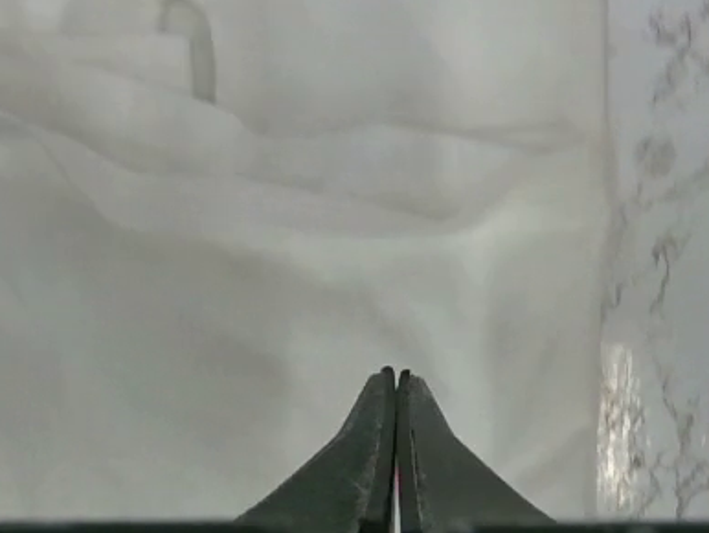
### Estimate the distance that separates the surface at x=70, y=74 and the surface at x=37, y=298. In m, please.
about 0.078 m

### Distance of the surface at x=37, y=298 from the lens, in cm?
about 25.5 cm

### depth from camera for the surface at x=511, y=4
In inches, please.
about 9.3 in

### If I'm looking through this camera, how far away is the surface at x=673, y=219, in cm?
about 22.7 cm

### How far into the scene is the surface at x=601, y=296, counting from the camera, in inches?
about 9.0 in

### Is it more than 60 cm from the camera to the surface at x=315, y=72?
no

